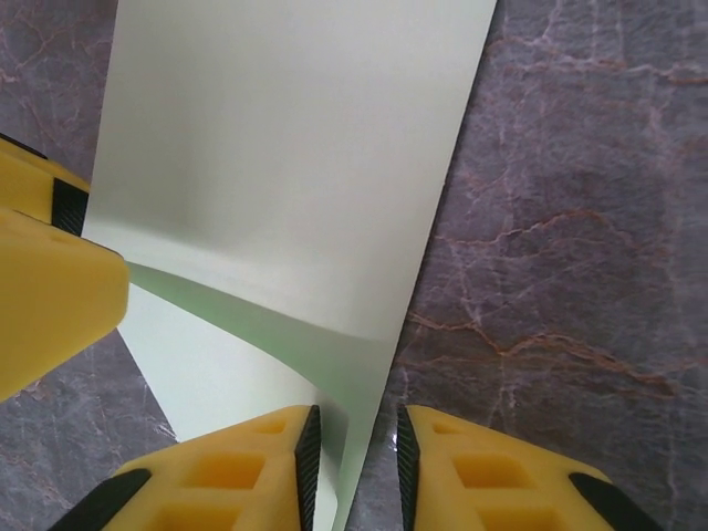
the spot at pixel 354,79 depth from viewpoint	4.0 inches
the spot at pixel 334,294 depth from viewpoint	4.3 inches
the spot at pixel 326,151 depth from viewpoint	4.2 inches
the spot at pixel 89,135 depth from viewpoint	5.8 inches
the spot at pixel 503,311 depth from viewpoint	3.6 inches
the spot at pixel 81,280 depth from viewpoint	3.1 inches
depth reading for the spot at pixel 358,492	4.4 inches
